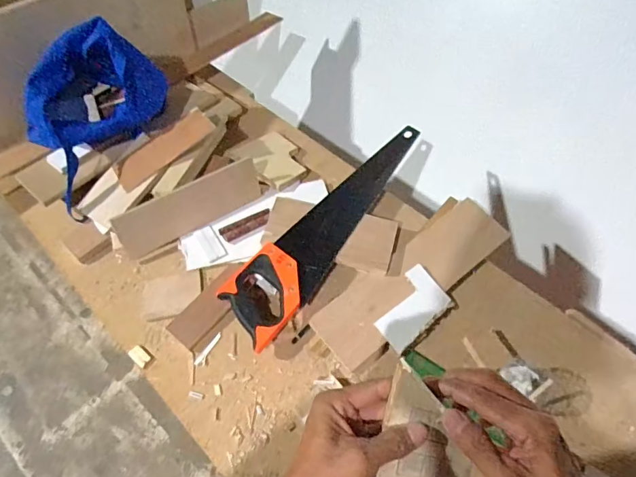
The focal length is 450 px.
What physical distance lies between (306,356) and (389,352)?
128 millimetres

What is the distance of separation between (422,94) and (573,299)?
2.037 feet

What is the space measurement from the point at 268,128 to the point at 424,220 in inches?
14.94

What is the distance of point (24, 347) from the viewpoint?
1.52 metres

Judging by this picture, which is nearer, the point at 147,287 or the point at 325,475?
the point at 325,475

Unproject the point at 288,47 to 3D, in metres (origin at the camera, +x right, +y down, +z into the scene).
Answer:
(-0.089, -0.575, 1.338)

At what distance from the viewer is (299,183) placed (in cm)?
86.5

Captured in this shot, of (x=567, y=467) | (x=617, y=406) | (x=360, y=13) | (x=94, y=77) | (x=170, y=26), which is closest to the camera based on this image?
(x=567, y=467)

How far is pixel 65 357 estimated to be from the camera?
1.52 metres

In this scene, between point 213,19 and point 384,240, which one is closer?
point 384,240

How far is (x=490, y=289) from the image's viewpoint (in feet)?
2.45

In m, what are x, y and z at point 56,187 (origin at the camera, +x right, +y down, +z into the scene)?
(-0.470, -0.092, 0.801)

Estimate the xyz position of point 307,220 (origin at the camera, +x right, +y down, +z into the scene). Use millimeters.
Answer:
(-18, -31, 768)

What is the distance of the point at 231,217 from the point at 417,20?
27.68 inches

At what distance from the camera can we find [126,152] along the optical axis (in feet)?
2.69

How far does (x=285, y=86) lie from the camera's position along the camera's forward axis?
139.1cm

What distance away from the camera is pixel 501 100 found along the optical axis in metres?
1.04

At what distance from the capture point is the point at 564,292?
1.05 meters

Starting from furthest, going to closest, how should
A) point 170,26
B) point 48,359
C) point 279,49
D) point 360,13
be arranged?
point 48,359 > point 279,49 > point 360,13 > point 170,26

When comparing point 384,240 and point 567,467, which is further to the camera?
point 384,240

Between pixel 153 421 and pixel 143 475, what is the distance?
15.1cm

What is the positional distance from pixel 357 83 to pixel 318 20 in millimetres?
206

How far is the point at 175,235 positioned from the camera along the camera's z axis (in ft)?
2.56
